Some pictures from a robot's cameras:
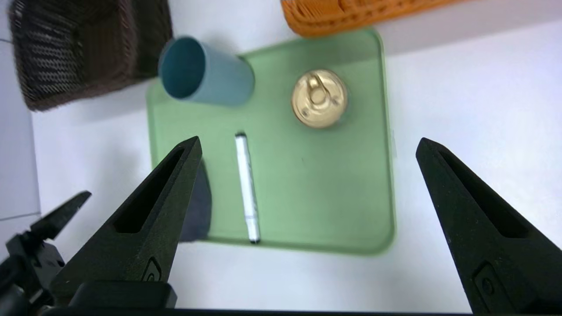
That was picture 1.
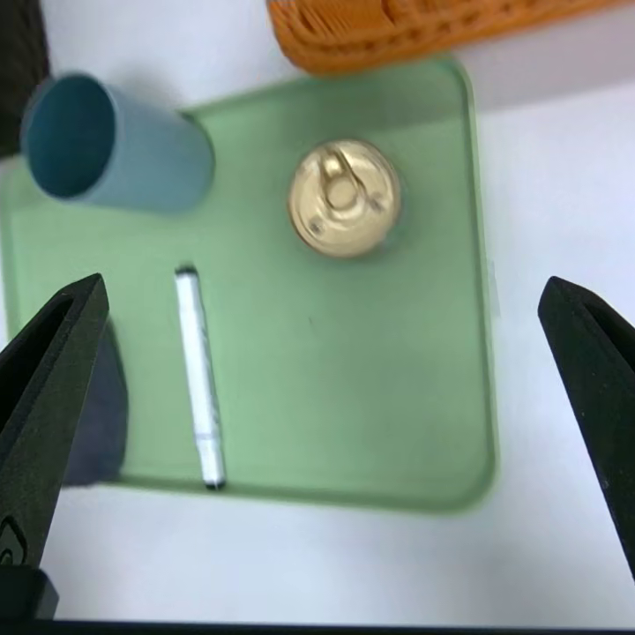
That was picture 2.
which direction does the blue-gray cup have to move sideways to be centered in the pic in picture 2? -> right
